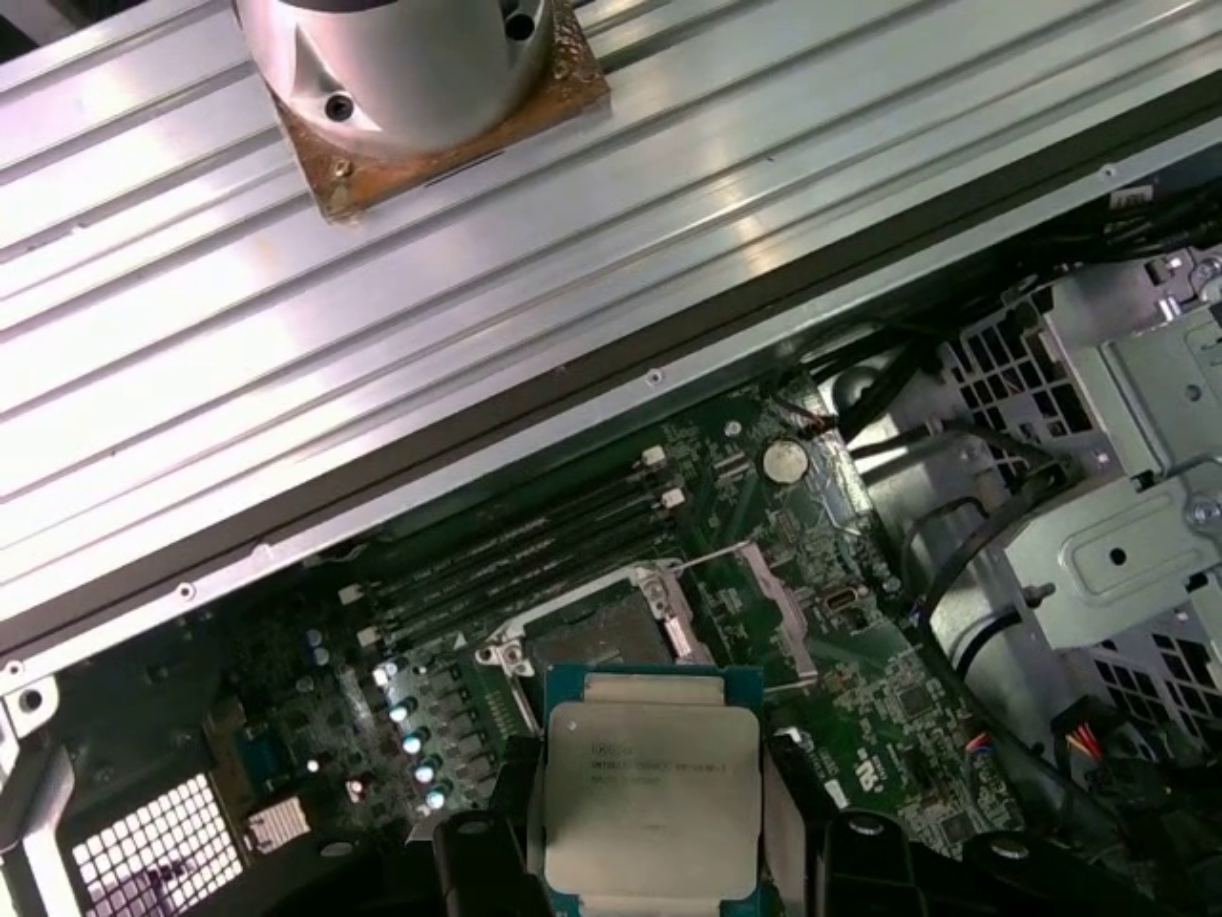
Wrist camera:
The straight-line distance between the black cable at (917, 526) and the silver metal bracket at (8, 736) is 35cm.
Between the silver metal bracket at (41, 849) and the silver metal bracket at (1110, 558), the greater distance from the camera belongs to the silver metal bracket at (1110, 558).
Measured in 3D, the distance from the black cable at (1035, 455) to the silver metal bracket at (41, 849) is 37cm.
